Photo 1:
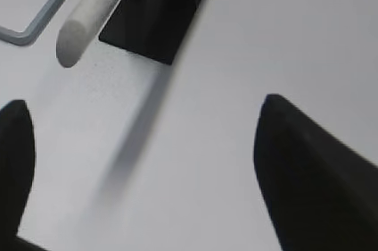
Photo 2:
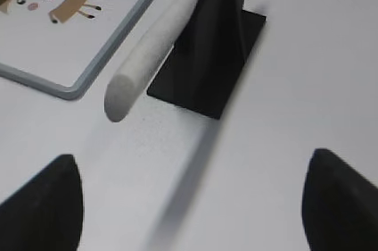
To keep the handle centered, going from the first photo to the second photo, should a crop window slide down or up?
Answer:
down
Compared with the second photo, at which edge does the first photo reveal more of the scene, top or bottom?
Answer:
bottom
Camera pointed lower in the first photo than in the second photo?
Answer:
yes
